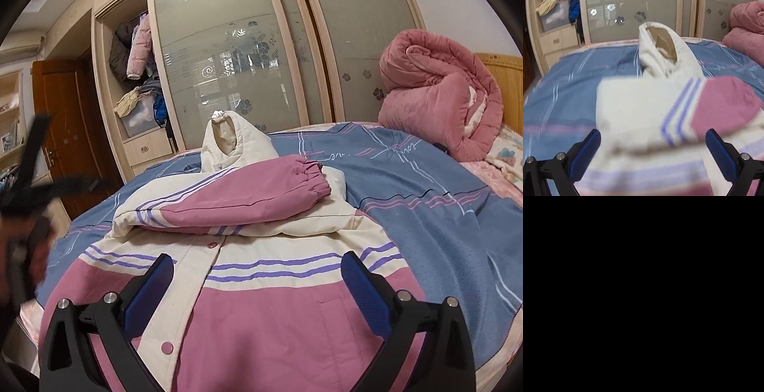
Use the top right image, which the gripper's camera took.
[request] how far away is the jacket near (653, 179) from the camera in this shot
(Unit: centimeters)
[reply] Approximately 18 cm
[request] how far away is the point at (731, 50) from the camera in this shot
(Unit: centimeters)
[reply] Approximately 72 cm
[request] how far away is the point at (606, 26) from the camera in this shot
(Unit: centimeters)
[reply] Approximately 87 cm
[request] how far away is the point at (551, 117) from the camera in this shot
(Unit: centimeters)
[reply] Approximately 30 cm
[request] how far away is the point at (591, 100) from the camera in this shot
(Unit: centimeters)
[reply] Approximately 35 cm
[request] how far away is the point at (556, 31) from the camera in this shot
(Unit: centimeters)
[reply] Approximately 83 cm
